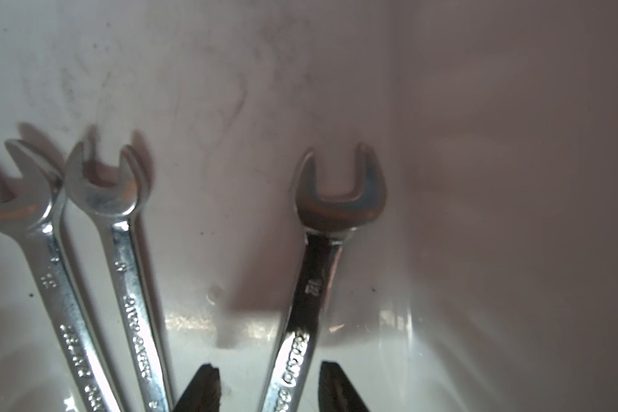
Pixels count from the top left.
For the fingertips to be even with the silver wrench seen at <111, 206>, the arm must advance 0.9 inches.
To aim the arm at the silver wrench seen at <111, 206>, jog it 1.9 inches to the left and 1.9 inches up.
